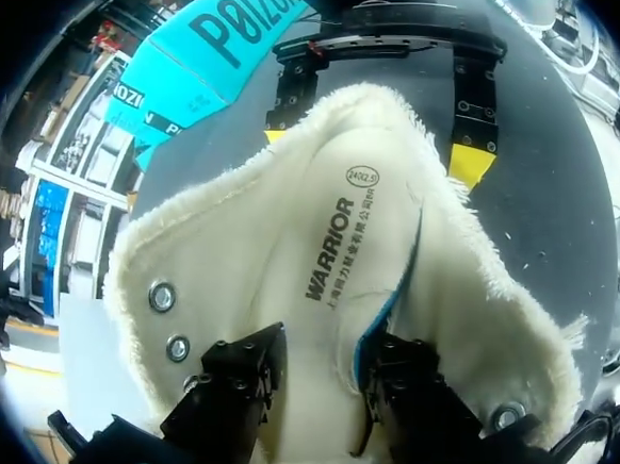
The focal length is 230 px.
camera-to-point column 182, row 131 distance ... 12in
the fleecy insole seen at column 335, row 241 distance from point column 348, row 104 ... 3in
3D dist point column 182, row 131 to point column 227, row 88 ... 5in
